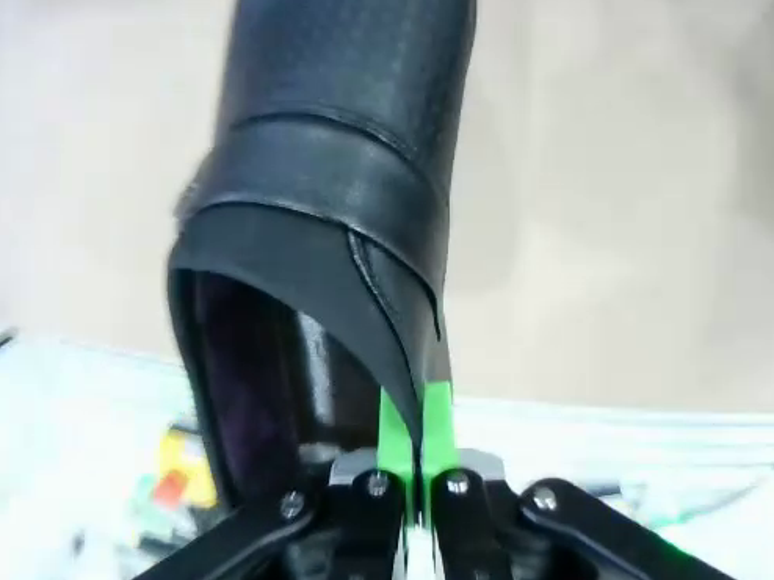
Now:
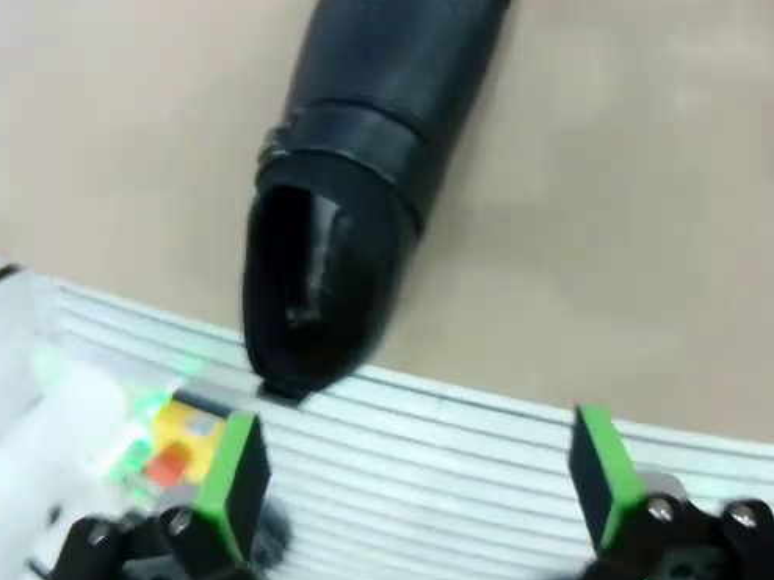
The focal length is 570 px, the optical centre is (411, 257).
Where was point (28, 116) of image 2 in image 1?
[15, 213]
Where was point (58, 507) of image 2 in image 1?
[81, 535]
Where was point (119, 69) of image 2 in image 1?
[82, 172]
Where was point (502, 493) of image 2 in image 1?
hidden
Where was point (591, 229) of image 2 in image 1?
[456, 257]
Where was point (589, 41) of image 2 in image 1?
hidden
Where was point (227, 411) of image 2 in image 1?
hidden
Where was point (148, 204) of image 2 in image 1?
[121, 275]
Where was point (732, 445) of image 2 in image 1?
[658, 416]
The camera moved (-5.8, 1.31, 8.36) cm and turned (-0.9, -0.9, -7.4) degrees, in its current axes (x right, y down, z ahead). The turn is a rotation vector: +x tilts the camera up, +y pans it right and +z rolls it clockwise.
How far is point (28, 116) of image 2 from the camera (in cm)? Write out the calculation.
Match in image 1: (15, 213)
Lens distortion: too large to triangulate
Depth by eye ≈ 34.8 cm
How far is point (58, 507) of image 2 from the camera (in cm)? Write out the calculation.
Match in image 1: (81, 535)
Lens distortion: too large to triangulate
Depth by eye ≈ 48.6 cm
